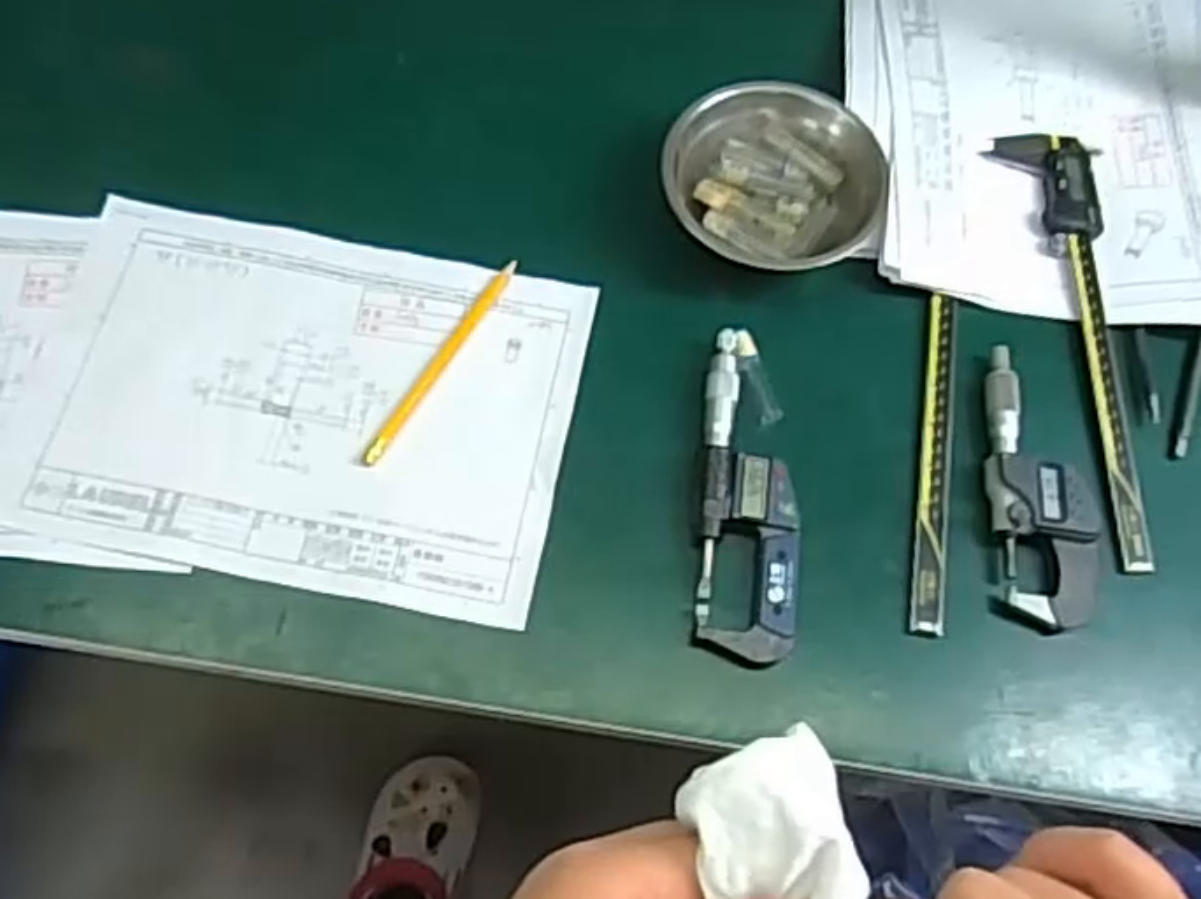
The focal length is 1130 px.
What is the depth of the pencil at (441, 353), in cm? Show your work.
Edges: (515, 261), (364, 465)
Actual span across the view ≈ 14.4 cm
Span in the image = √((515 - 364)² + (465 - 261)²) = 254 px
Depth = focal length · actual span / span in the image = 1130 · 14.4 / 254 = 64.1 cm
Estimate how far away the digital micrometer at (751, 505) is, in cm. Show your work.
Edges: (751, 336), (737, 658)
Actual span across the view ≈ 17.5 cm
Span in the image = √((751 - 737)² + (658 - 336)²) = 322 px
Depth = focal length · actual span / span in the image = 1130 · 17.5 / 322 = 61.4 cm
